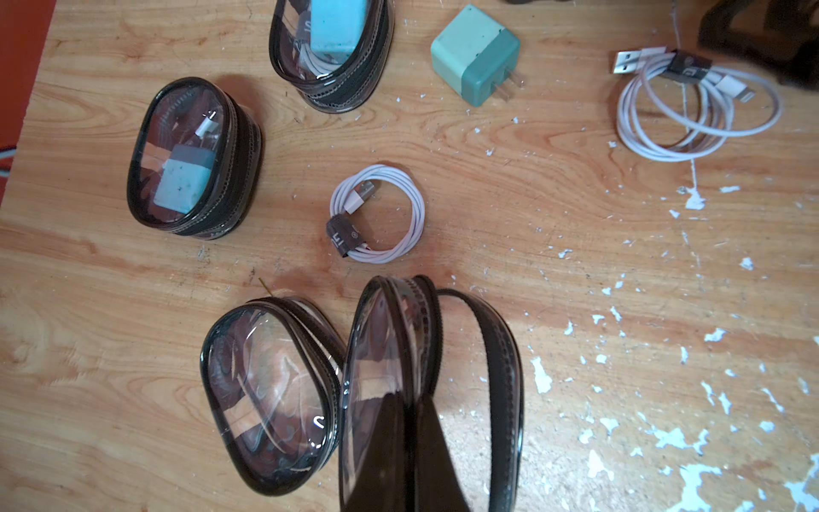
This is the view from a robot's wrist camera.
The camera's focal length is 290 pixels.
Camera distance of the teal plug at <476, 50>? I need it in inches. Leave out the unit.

7.2

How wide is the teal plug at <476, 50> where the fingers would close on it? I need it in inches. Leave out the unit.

2.0

